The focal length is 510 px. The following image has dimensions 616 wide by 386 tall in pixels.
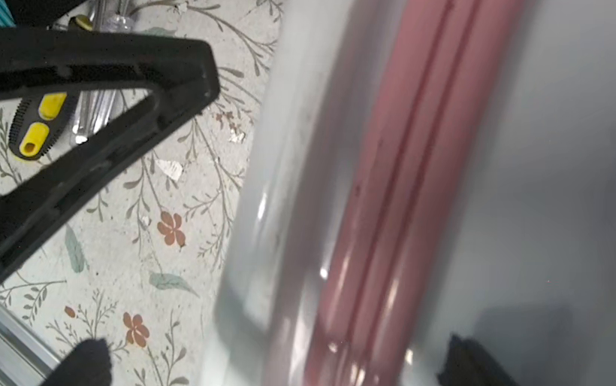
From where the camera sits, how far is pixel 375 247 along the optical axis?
97 mm

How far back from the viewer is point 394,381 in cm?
10.4

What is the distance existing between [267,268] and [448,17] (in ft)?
0.191

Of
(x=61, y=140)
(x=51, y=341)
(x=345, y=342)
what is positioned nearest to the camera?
(x=345, y=342)

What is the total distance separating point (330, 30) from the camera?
0.087 meters

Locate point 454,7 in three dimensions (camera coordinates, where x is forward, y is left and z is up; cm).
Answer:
(8.0, -2.4, 2.9)

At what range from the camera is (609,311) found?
8.4 centimetres

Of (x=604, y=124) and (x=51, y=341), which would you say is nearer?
(x=604, y=124)

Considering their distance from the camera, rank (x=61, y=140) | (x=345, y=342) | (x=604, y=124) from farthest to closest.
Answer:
(x=61, y=140), (x=345, y=342), (x=604, y=124)

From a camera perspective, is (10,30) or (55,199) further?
(55,199)

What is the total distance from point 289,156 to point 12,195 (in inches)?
2.69

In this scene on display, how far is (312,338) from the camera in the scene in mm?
109

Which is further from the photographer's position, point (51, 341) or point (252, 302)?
point (51, 341)

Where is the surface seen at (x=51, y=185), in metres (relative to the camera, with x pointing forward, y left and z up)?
(0.115, 0.059, 0.002)

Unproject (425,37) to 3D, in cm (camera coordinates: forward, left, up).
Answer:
(8.3, -2.0, 2.5)

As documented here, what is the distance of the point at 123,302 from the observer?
11.75 inches

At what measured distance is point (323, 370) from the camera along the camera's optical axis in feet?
0.357

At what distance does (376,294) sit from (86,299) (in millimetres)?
256

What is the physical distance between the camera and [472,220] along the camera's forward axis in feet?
0.294

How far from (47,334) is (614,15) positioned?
34.4 centimetres

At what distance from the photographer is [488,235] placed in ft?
0.292

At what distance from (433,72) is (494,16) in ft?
0.042
